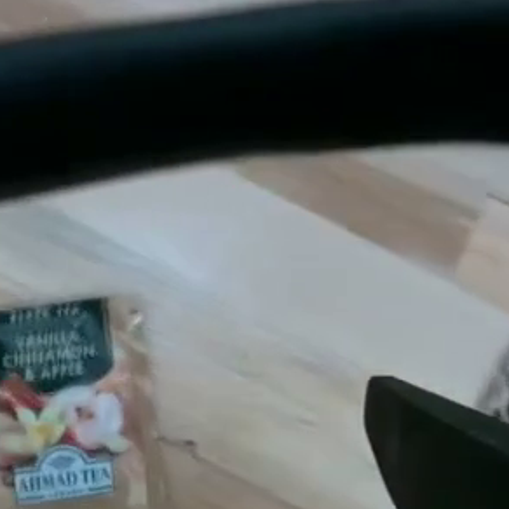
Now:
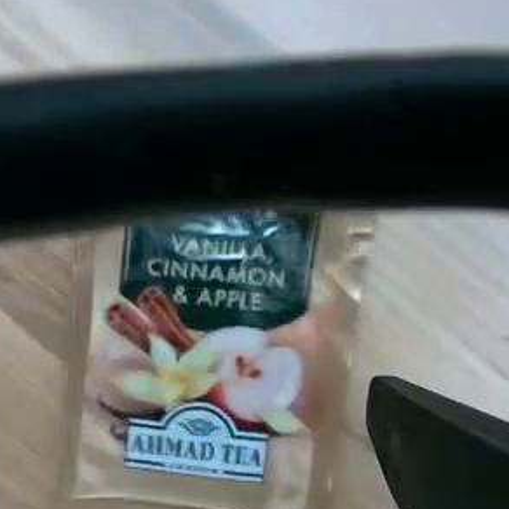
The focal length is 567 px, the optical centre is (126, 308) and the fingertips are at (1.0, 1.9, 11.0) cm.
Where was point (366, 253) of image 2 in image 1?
[141, 321]
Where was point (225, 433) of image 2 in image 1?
[81, 462]
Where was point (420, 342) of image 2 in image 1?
[193, 370]
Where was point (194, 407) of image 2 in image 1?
[55, 449]
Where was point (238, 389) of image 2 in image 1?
[81, 429]
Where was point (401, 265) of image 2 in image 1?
[165, 324]
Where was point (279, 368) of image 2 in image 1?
[105, 408]
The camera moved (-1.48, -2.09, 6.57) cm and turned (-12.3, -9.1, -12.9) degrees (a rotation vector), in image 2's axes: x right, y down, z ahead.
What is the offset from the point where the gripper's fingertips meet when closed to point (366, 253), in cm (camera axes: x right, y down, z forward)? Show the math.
Same point in image 1: (141, 321)
Lens distortion: small
Corrected for the turn = (141, 321) rotated by (12.3, 9.1, 12.9) degrees = (244, 211)
Disparity in x = 244 - 366 = -122 px
Pixels from centre = 244 - 126 = 118 px
Depth = (focal length · move right - pixels from centre · move ahead) / disparity = (567 · (-1.48) - 118 · 6.57) / (-122) = (-839.16 - 775.26) / (-122) = -1614.42 / (-122) = 13.2 cm
Right of the camera = (x - centre x) · depth / focal length = (366 - 126) · 13.2 / 567 = 5.6 cm
Down from the camera = (y - centre y) · depth / focal length = (253 - 308) · 13.2 / 567 = -1.3 cm
From the fingertips = (right, down, depth) - fingertips = (5.6, -1.3, 13.2) - (1.0, 1.9, 11.0) = (4.6, -3.2, 2.2) cm
If I closed now, would that point be between the fingertips? no
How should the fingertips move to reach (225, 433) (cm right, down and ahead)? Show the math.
Same point in image 1: (81, 462)
Lens distortion: small
Corrected for the turn = (81, 462) rotated by (12.3, 9.1, 12.9) degrees = (152, 334)
Disparity in y = 334 - 433 = -99 px
Pixels from centre = 334 - 308 = 26 px
Depth = (focal length · move down - pixels from centre · move ahead) / disparity = (567 · (-2.09) - 26 · 6.57) / (-99) = (-1185.03 - 170.82) / (-99) = -1355.85 / (-99) = 13.7 cm
Right of the camera = (x - centre x) · depth / focal length = (225 - 126) · 13.7 / 567 = 2.4 cm
Down from the camera = (y - centre y) · depth / focal length = (433 - 308) · 13.7 / 567 = 3.0 cm
From the fingertips = (right, down, depth) - fingertips = (2.4, 3.0, 13.7) - (1.0, 1.9, 11.0) = (1.4, 1.1, 2.7) cm
If I closed now, would that point be between the fingertips? no
